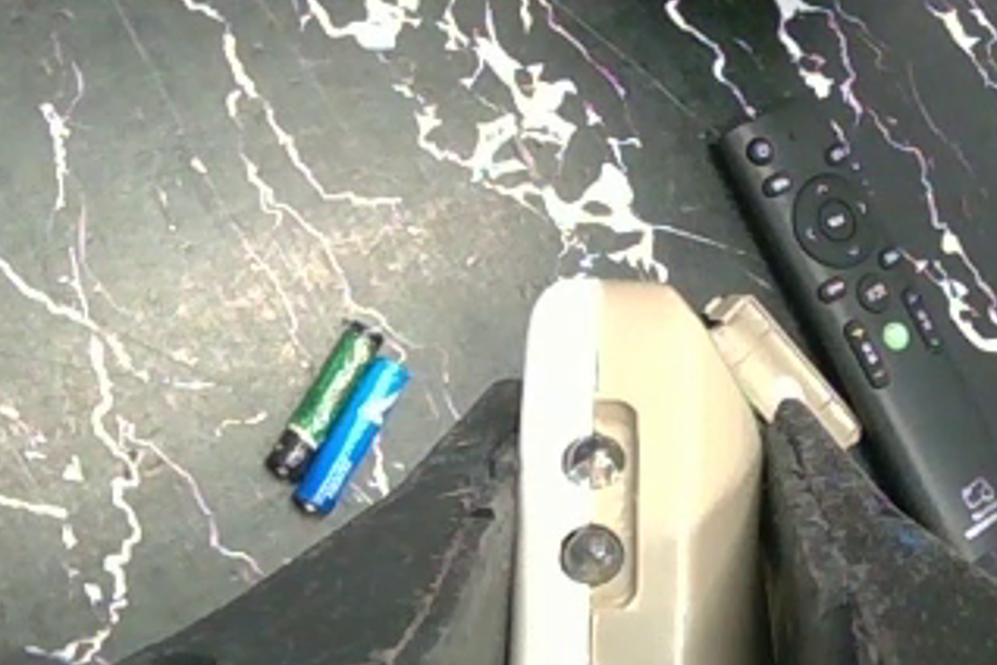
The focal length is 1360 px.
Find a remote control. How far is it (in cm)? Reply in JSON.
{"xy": [866, 302], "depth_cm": 41.7}
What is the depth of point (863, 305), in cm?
41.7
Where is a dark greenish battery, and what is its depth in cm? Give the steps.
Location: (358, 346)
Edges: (278, 474), (366, 329)
Apparent size = sqrt((366 - 278)^2 + (474 - 329)^2) = 170 px
Actual size ≈ 4.3 cm
Distance from the camera = focal length * actual size / apparent size = 1360 * 4.3 / 170 = 34.4 cm
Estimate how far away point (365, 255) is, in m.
0.369
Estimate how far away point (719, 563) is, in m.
0.112
